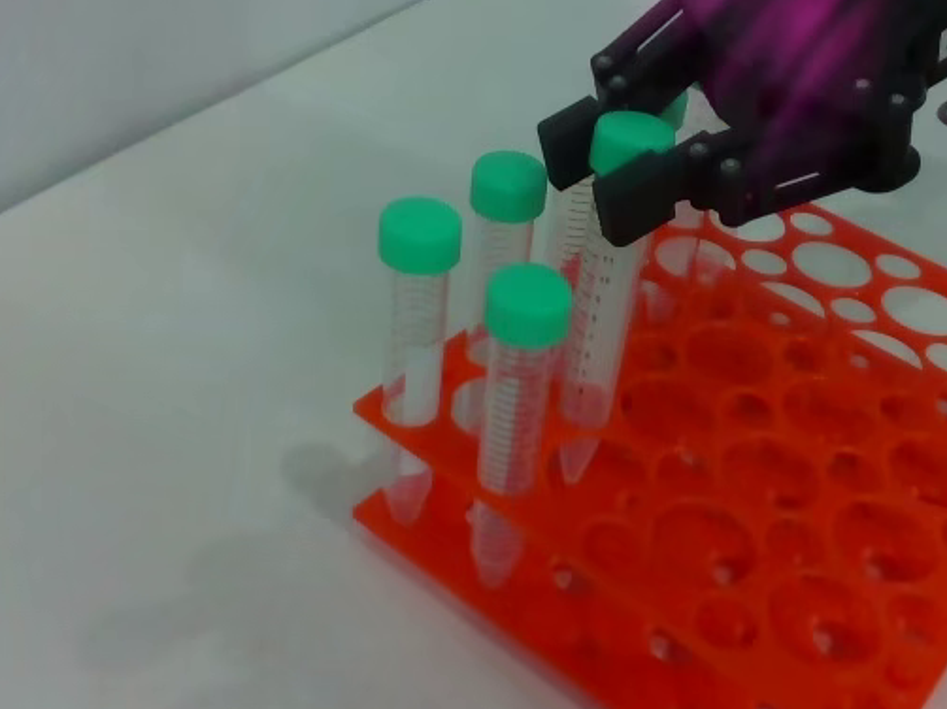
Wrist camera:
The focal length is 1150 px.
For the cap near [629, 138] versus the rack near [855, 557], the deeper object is the rack.
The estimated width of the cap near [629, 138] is 0.019 metres.
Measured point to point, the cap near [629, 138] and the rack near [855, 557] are 0.139 metres apart.
